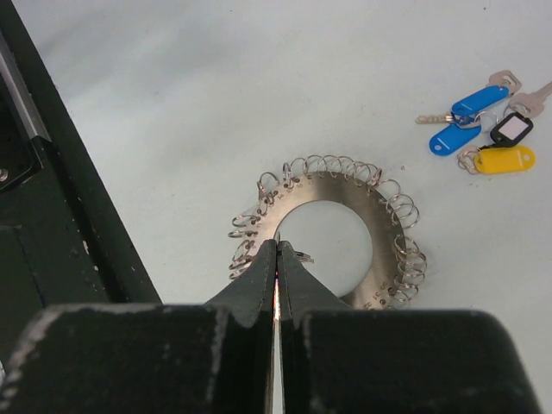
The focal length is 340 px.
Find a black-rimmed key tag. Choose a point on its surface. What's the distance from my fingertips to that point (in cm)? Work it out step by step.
Where the fingertips would meet: pixel (277, 247), depth ≈ 14.9 cm
Black-rimmed key tag: pixel (514, 127), depth ≈ 28.0 cm
Forward = object depth - fingertip depth = 28.0 - 14.9 = 13.1 cm
Right of the fingertips ≈ 19.8 cm
Down from the fingertips ≈ -8.6 cm
Straight-line distance = √(forward² + right² + down²) = √(13.1² + 19.8² + (-8.6)²) = 25.3 cm
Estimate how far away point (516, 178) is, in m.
0.278
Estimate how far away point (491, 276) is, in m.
0.264
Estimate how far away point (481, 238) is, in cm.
27.2
